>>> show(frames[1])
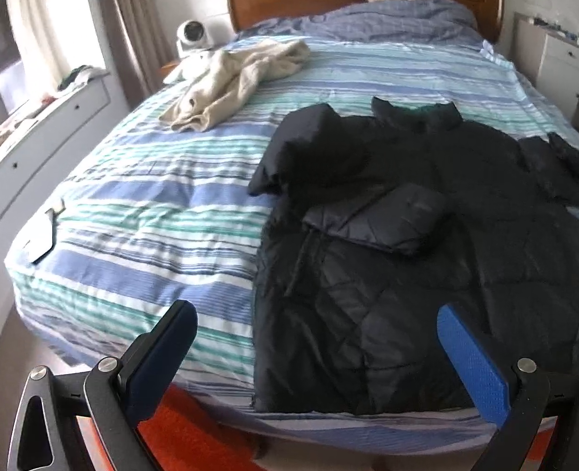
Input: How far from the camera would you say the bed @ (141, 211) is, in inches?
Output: 18.5 in.
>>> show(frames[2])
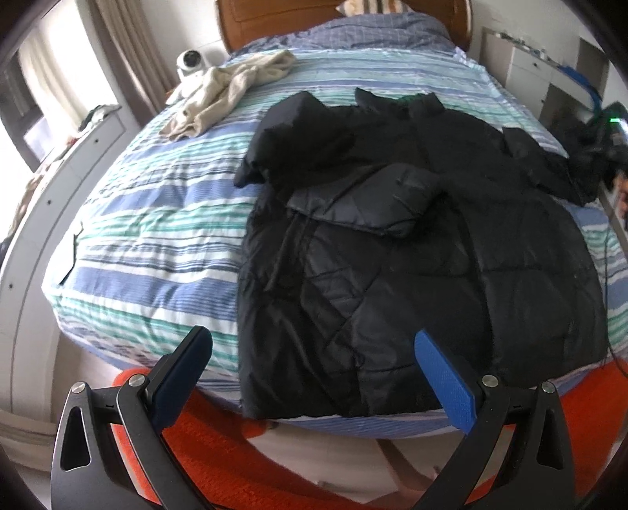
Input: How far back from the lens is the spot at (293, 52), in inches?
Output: 36.2 in.
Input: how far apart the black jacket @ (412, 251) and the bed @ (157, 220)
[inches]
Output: 15.8 in.
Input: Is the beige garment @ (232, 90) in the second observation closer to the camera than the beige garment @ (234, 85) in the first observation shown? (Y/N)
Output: Y.
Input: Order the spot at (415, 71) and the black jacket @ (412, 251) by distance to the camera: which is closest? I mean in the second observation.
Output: The black jacket @ (412, 251).
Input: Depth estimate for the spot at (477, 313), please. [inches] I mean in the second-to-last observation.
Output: 9.4 in.
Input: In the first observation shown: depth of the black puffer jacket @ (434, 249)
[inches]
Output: 11.6 in.
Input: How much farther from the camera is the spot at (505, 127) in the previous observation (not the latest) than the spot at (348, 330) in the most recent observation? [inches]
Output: 13.6 in.
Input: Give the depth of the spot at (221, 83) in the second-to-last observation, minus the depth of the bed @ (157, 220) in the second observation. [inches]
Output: 14.3 in.
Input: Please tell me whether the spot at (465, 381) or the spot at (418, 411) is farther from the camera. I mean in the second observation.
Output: The spot at (418, 411).
